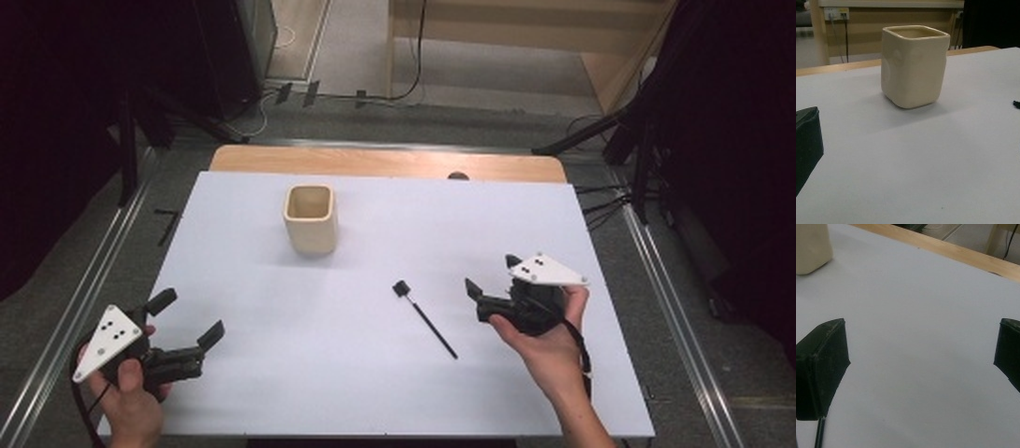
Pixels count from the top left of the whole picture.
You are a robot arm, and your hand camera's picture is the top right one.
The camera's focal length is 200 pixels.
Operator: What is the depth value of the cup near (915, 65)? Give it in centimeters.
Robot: That's 26.9 cm.
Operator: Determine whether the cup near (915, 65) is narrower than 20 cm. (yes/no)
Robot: Yes
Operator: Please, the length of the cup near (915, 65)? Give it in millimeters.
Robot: 135 mm.
